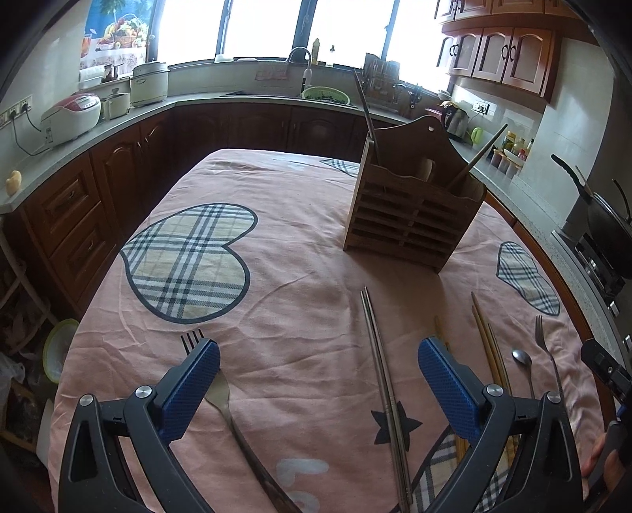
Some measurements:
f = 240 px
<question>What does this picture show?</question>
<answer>It shows a gripper over a pink-covered surface with cutlery, chopsticks and a wooden utensil holder in a kitchen.</answer>
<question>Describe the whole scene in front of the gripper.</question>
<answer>A kitchen is seen from above a surface covered with a pink cloth, where utensils and a slatted wooden holder are laid out. Dark wooden cabinets and a pale countertop curve around the room, with bright windows at the back. A dark wok sits by the stove on the right, and two black gripper fingers with blue pads reach in from the bottom.</answer>
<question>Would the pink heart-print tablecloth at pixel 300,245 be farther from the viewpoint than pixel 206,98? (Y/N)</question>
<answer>N.</answer>
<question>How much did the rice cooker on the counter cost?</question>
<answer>Can't tell from the photo.</answer>
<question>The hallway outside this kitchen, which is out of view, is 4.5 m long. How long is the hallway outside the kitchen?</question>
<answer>The hallway is 4.5 m long.</answer>
